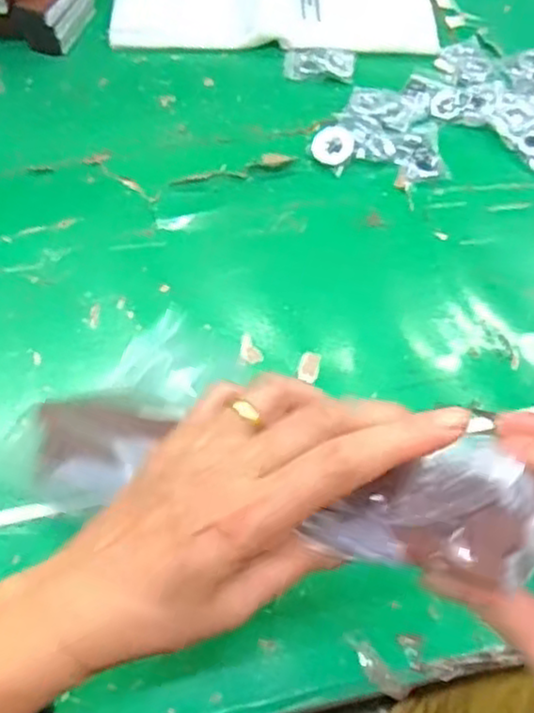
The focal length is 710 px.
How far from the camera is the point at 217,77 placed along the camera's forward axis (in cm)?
70.6

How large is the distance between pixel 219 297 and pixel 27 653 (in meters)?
0.352

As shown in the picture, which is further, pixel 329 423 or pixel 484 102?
pixel 484 102

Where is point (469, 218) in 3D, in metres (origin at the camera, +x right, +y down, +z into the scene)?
(0.174, -0.118, 0.627)

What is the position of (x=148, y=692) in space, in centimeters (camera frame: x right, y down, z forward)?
(-7.1, 19.9, 41.3)

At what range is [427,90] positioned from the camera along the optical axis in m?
0.695

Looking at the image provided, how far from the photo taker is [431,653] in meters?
0.434

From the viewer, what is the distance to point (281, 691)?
418 mm

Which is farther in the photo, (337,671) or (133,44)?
(133,44)

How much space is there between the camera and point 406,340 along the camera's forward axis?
567mm

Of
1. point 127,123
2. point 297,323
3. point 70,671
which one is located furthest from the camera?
point 127,123

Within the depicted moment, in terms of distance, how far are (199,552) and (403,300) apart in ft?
1.210

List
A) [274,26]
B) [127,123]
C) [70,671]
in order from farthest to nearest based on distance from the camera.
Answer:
[274,26] > [127,123] > [70,671]

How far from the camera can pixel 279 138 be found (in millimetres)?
670

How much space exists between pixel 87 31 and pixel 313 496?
2.072 ft

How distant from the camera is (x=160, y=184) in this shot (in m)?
0.628

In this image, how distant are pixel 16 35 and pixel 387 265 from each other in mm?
441

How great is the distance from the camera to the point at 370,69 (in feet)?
2.351

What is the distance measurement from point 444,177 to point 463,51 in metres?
0.177

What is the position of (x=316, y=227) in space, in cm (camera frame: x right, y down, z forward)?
(4.1, -10.9, 61.2)

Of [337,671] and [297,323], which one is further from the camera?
[297,323]

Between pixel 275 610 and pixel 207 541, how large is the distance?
0.665ft

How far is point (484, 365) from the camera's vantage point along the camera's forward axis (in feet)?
1.806
